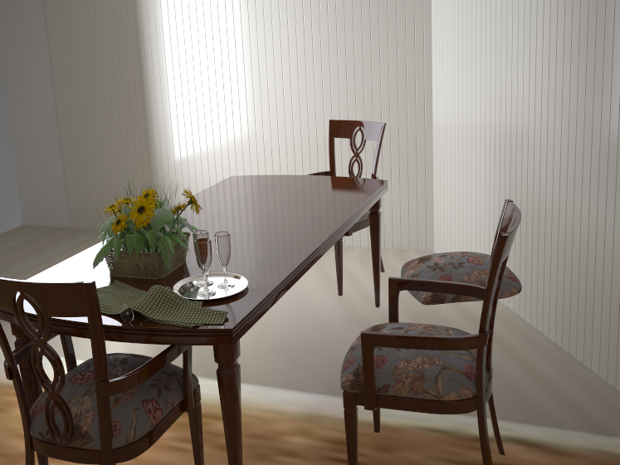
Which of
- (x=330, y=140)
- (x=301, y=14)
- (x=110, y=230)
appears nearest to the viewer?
(x=110, y=230)

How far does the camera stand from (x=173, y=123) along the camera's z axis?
16.2 feet

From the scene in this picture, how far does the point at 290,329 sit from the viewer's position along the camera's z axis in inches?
140

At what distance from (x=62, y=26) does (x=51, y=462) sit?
11.3 ft

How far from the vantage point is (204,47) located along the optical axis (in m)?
4.71

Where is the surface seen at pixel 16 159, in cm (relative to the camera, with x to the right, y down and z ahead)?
(-225, -56, 549)

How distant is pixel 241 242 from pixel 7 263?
296 centimetres

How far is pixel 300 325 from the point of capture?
3609 millimetres

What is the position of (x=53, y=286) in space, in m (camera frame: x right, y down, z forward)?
(-0.54, 0.11, 1.52)

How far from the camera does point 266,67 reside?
182 inches

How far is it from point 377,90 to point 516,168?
1247mm

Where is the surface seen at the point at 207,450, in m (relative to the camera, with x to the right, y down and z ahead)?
(-0.36, 0.76, 2.61)

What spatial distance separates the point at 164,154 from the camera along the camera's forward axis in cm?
504

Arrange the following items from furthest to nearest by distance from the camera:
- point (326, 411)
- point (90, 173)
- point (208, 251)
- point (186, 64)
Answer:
point (90, 173) → point (186, 64) → point (326, 411) → point (208, 251)

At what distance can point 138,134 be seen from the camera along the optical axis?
199 inches

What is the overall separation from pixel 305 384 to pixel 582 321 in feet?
3.80

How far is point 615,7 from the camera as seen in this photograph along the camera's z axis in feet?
8.57

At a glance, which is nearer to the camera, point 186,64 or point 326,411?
point 326,411

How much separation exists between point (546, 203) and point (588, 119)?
49 centimetres

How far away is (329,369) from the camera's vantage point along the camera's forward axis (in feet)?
10.4

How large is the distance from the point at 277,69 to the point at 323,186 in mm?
1762

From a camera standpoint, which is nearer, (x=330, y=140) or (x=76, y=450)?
(x=76, y=450)

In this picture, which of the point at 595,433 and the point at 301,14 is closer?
the point at 595,433
